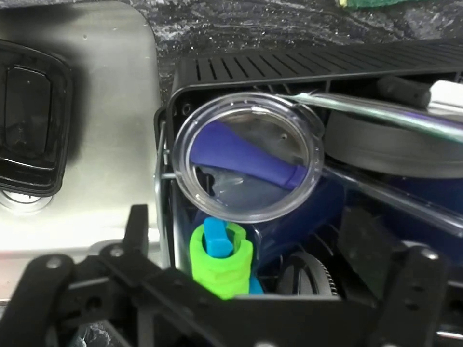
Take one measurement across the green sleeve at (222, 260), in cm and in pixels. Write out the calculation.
Actual size ≈ 3.5 cm
Edges: (191, 262), (251, 259)
Apparent size = √((251 - 191)² + (262 - 259)²) = 60 px
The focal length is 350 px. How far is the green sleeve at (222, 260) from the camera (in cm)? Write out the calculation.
Depth = focal length × actual size / apparent size = 350 × 3.5 / 60 = 20.4 cm
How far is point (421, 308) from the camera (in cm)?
8.4
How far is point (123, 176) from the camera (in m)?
0.60
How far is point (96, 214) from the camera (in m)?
0.63
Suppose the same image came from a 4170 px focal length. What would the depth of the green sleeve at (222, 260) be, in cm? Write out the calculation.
Depth = focal length × actual size / apparent size = 4170 × 3.5 / 60 = 243.2 cm
